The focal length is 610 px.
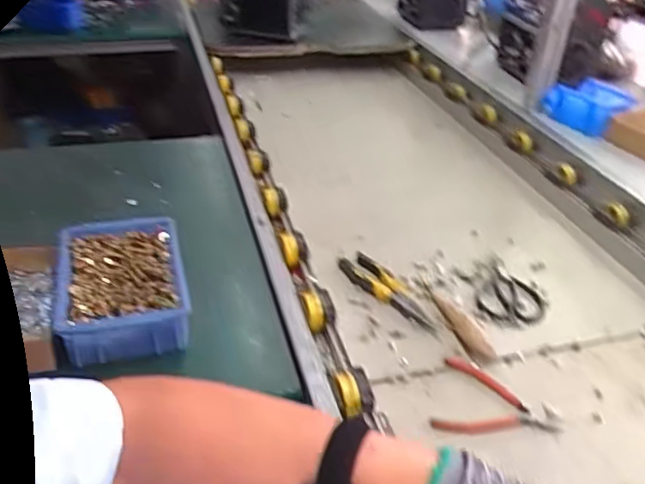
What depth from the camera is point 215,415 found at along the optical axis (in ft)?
1.259

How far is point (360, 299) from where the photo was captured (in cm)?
87.1

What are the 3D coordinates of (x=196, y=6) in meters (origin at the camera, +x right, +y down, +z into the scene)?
(-0.405, -0.759, 1.965)

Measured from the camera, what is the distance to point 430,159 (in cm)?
164.6

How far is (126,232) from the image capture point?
74.6 centimetres

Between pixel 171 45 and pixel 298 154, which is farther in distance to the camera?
pixel 298 154

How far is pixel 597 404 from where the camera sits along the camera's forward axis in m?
0.725

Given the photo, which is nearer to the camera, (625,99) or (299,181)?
(625,99)

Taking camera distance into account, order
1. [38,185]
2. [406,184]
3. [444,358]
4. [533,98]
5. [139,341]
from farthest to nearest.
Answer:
1. [406,184]
2. [533,98]
3. [38,185]
4. [444,358]
5. [139,341]

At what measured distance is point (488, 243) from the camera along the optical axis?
1011mm

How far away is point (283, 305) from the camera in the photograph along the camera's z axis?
2.339 ft

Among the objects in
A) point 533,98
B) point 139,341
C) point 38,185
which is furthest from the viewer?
point 533,98

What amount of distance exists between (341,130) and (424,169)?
253 mm

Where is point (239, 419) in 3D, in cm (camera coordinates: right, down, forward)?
(-5.2, 11.2, 38.5)

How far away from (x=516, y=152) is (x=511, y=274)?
0.473 meters

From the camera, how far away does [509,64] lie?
1582mm

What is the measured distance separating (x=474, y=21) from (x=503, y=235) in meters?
1.195

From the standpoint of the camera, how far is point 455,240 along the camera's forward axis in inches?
41.34

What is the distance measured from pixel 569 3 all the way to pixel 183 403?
1125 mm

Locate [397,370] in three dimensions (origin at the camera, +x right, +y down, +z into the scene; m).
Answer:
(0.094, 0.160, 0.759)

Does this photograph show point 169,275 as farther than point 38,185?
No

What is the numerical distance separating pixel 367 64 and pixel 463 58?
0.293 m

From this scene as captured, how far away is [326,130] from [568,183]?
763mm
